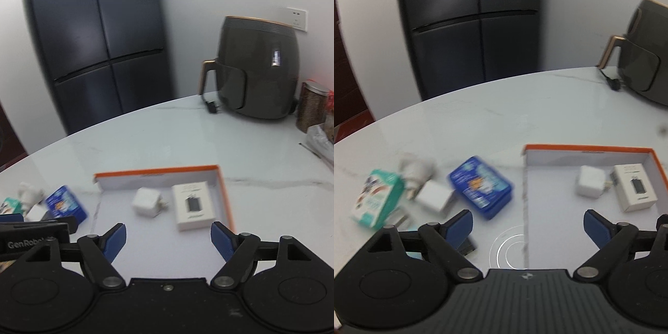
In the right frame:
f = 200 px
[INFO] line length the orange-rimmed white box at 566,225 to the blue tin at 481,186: 13.1 centimeters
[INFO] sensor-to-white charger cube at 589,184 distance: 28.7 centimeters
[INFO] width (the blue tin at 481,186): 5.9 centimeters
